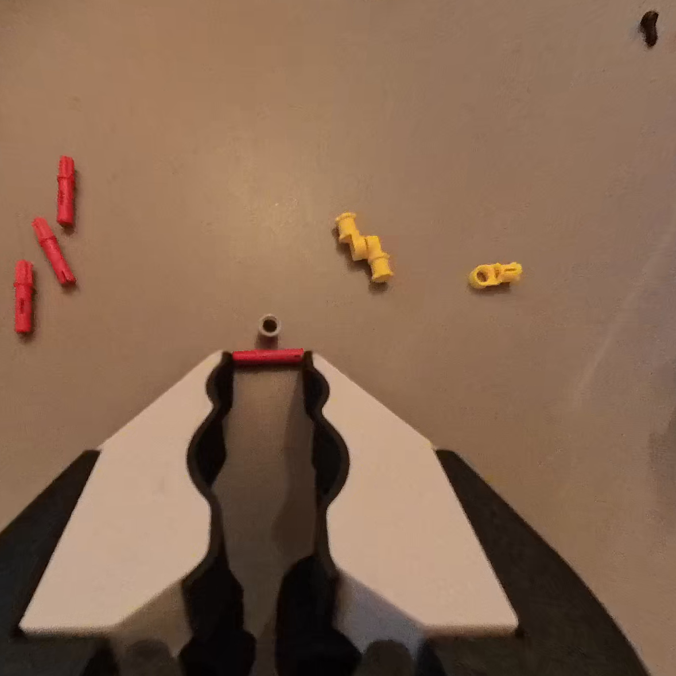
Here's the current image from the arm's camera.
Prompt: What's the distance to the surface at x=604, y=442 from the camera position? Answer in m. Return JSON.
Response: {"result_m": 0.175}

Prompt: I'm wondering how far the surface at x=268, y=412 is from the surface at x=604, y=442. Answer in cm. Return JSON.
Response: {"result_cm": 12.0}

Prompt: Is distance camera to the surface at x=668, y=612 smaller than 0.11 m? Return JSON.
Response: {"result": false}

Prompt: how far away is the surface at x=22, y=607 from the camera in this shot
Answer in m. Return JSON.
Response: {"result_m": 0.054}

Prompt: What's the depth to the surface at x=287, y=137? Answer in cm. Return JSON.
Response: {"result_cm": 18.0}

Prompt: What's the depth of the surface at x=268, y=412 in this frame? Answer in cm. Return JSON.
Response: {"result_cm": 14.9}

